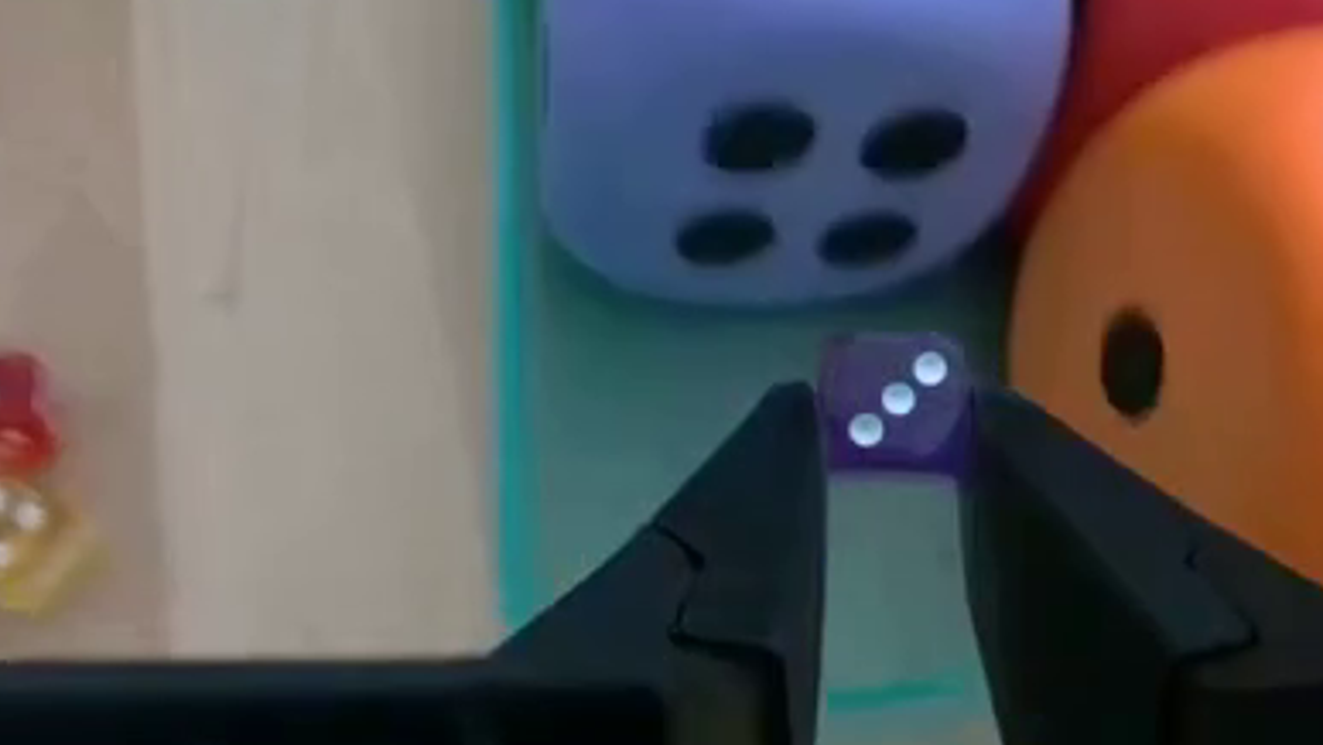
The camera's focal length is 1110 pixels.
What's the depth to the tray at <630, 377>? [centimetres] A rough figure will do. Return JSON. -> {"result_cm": 20}
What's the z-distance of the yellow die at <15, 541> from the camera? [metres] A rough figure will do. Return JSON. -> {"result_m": 0.15}
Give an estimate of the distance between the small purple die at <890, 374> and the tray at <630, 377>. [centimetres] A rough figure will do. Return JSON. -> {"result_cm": 11}
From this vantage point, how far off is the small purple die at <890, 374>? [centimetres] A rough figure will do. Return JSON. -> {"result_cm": 10}
